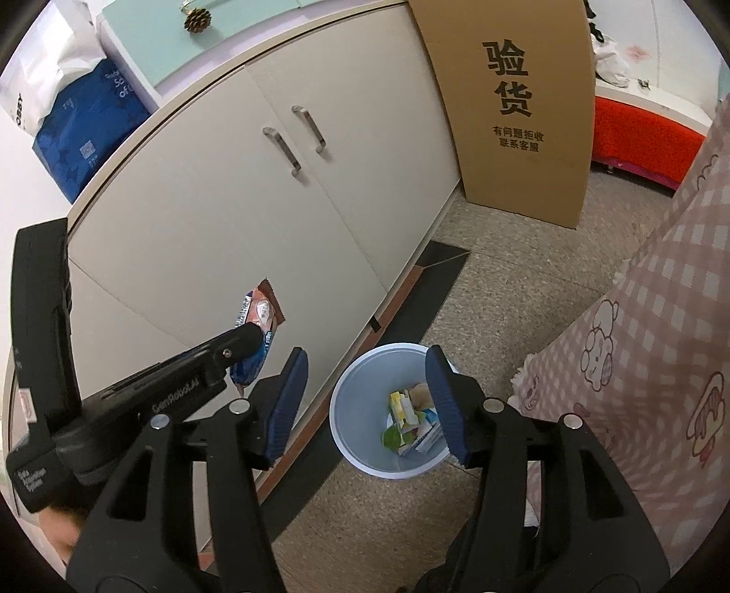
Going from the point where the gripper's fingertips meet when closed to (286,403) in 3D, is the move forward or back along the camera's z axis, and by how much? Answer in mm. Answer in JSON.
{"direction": "back", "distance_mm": 43}

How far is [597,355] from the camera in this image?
0.581ft

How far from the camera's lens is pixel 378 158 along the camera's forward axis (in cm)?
60.2

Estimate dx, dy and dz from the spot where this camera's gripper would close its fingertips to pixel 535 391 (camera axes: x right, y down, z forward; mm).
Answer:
(254, 131, 219)

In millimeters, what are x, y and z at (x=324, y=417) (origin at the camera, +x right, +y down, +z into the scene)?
(-122, 391, 738)

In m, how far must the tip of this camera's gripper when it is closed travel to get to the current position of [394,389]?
0.547

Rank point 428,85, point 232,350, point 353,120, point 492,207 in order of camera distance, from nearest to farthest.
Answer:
point 232,350 < point 353,120 < point 428,85 < point 492,207

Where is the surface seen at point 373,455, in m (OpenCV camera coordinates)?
(0.013, 0.348, 0.484)

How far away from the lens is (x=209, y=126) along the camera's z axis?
31.1 centimetres

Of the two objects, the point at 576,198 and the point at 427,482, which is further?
the point at 576,198

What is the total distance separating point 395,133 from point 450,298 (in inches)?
18.94

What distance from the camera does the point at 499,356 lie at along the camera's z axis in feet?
2.130

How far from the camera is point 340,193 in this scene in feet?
1.814

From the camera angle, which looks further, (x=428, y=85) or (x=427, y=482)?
(x=428, y=85)

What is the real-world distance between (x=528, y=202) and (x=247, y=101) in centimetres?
85.2

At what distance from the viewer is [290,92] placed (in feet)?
1.260

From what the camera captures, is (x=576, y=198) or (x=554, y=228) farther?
(x=554, y=228)

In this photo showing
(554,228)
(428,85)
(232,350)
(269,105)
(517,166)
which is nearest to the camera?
(232,350)

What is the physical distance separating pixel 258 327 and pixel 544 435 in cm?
16.8

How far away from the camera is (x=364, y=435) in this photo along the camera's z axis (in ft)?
1.769

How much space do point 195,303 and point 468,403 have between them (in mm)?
431

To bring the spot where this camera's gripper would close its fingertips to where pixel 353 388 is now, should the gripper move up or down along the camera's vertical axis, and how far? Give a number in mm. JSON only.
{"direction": "down", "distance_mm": 176}

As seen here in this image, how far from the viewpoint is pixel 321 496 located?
23.48 inches

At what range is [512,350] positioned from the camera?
643mm

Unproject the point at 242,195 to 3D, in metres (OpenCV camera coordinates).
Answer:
(-0.195, -0.133, 0.395)

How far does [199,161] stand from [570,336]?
52.5 cm

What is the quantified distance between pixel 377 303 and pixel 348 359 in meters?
0.177
